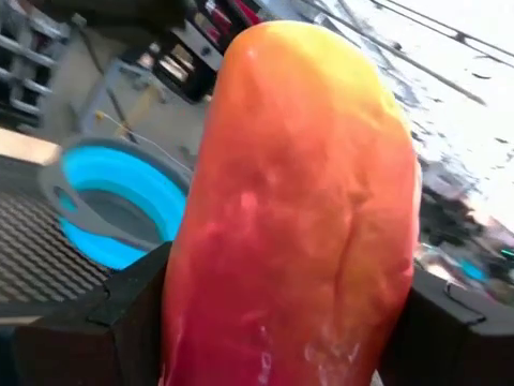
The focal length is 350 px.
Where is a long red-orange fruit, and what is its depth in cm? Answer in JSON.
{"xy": [289, 269], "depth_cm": 6.7}
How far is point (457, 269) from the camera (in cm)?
241.9
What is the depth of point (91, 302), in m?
0.07
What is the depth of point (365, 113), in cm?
6.8
